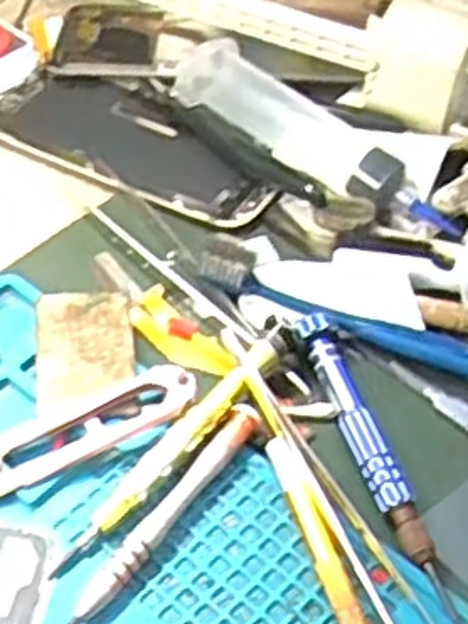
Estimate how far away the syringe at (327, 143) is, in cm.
42.2
